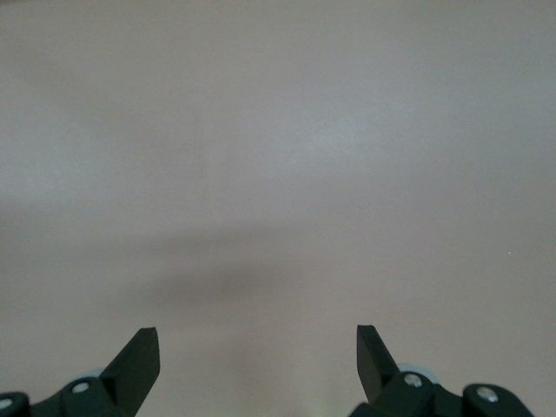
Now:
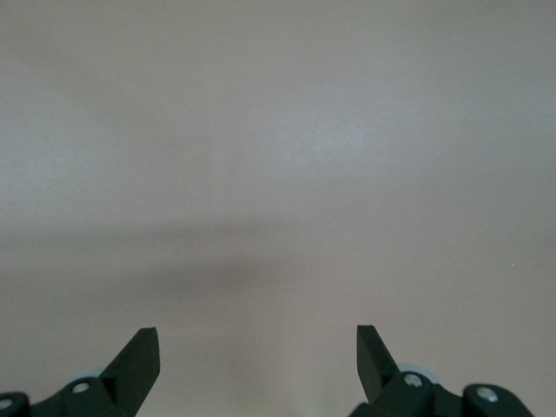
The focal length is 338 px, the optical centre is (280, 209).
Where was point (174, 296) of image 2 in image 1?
[175, 299]
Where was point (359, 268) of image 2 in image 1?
[356, 264]
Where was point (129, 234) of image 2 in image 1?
[129, 239]
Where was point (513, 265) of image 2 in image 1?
[510, 254]
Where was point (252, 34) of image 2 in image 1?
[240, 38]
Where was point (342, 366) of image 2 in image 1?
[345, 362]
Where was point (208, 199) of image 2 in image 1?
[204, 202]
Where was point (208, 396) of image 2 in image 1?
[214, 397]
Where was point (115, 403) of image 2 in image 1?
on the gripper
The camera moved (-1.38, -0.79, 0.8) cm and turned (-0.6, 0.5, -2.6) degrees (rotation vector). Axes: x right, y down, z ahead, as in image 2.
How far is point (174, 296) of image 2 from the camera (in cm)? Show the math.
Same point in image 1: (175, 299)
Lens distortion: small
Corrected for the turn = (175, 299) rotated by (0.6, -0.5, 2.6) degrees = (168, 291)
Disparity in x = 168 − 174 = -6 px, too small to triangulate
Estimated depth ≈ 66.0 cm
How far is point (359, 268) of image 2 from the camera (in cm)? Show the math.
Same point in image 1: (356, 264)
Lens distortion: small
Corrected for the turn = (356, 264) rotated by (0.6, -0.5, 2.6) degrees = (350, 264)
Disparity in x = 350 − 359 = -9 px, too small to triangulate
Estimated depth ≈ 64.9 cm
